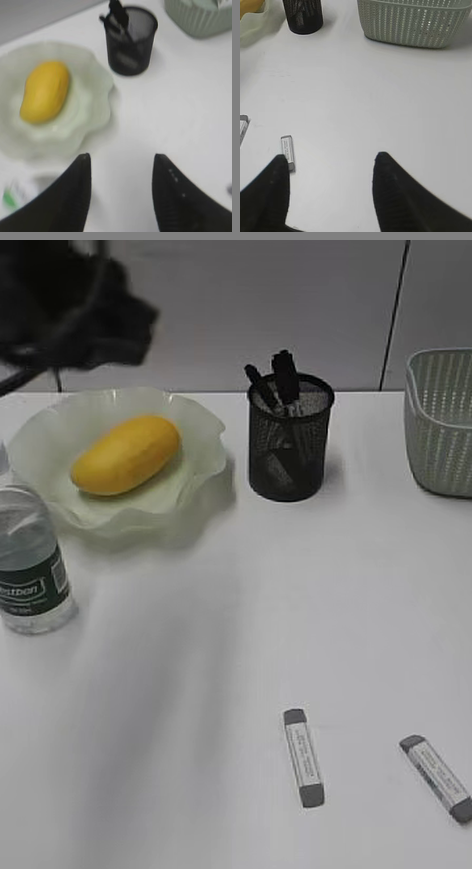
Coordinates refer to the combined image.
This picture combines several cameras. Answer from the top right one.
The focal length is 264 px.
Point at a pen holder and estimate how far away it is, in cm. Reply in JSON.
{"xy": [303, 16], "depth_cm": 52.4}
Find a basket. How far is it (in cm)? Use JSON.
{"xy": [414, 21], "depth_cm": 45.2}
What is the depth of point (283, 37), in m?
0.553
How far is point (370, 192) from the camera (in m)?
0.342
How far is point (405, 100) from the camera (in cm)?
42.9
